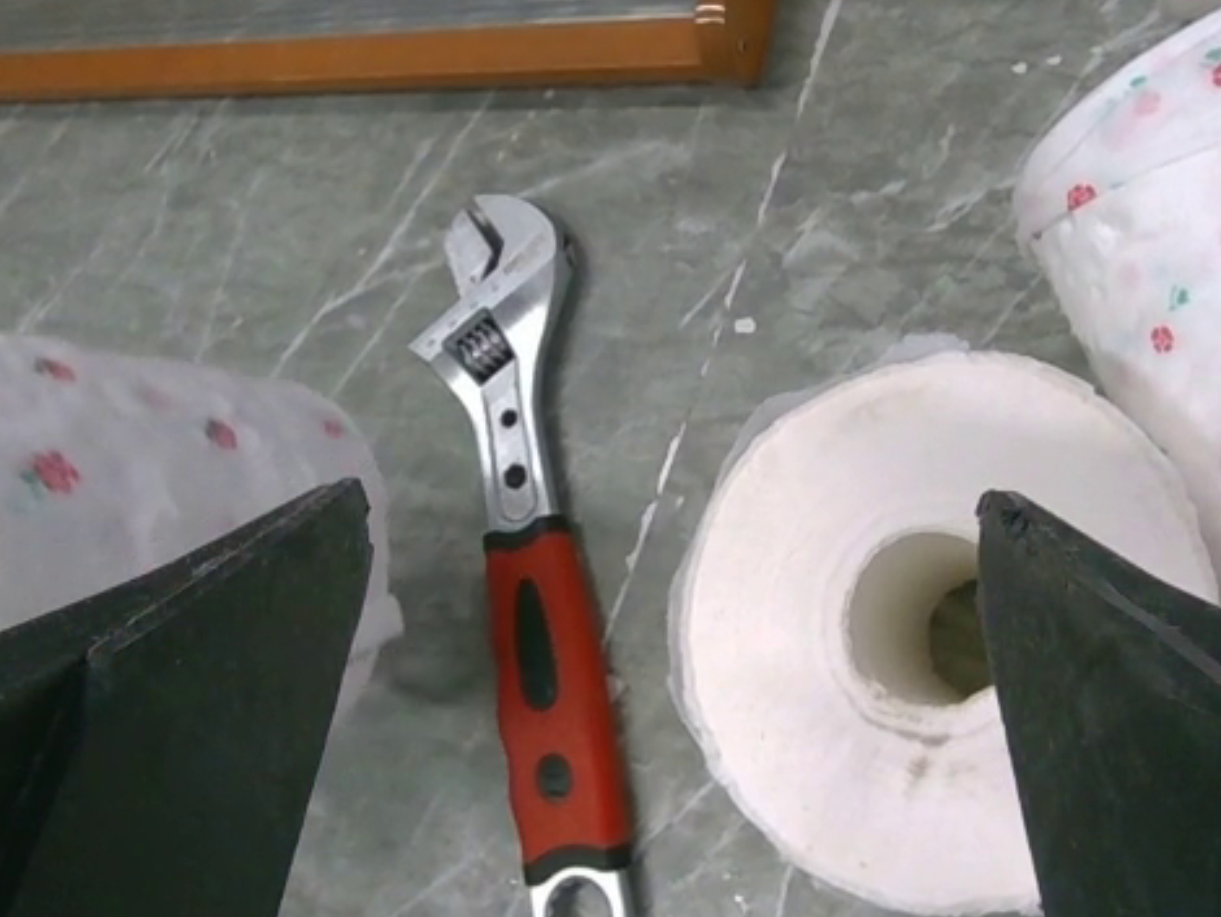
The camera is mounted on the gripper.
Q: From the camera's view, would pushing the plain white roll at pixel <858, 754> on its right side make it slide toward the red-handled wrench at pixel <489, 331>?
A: yes
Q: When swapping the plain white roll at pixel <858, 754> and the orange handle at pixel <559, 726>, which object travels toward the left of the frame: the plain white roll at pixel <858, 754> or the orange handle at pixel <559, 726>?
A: the plain white roll
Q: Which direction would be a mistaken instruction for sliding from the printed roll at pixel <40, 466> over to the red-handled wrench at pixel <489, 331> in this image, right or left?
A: left
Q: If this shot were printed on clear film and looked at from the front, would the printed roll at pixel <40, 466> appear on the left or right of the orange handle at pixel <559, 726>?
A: left
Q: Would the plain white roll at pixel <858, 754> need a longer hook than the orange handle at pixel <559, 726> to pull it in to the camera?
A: no
